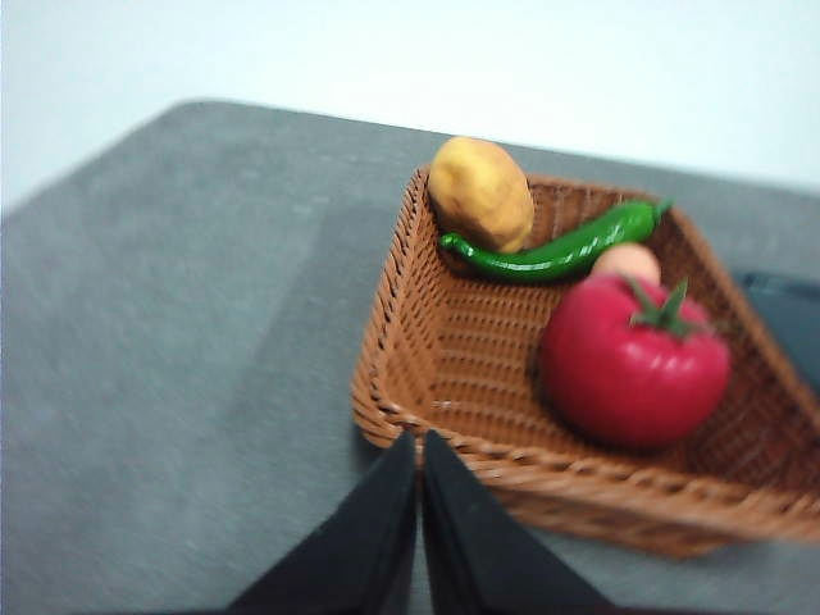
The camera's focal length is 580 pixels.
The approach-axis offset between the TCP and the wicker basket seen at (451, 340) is 20.7 centimetres.
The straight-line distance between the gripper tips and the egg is 28.9 centimetres.
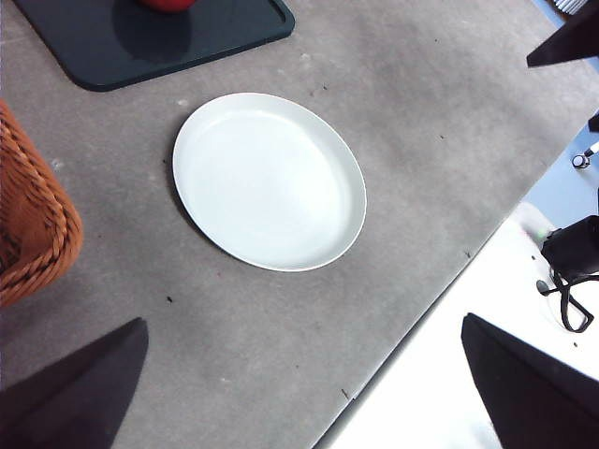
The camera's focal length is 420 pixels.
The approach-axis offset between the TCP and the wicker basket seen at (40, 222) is 14.1 centimetres.
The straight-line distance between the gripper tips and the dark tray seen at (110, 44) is 37.7 centimetres.
